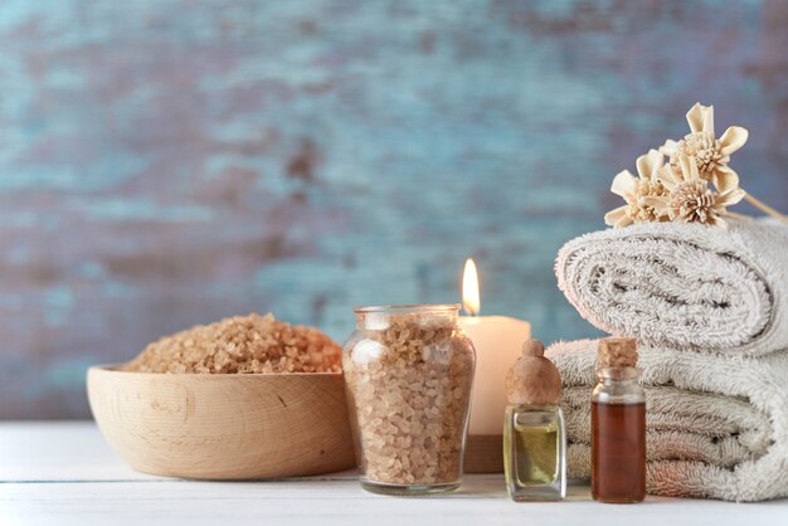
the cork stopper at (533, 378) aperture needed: 2.7 centimetres
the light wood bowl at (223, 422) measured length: 13.7 centimetres
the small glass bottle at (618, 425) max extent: 8.0 centimetres
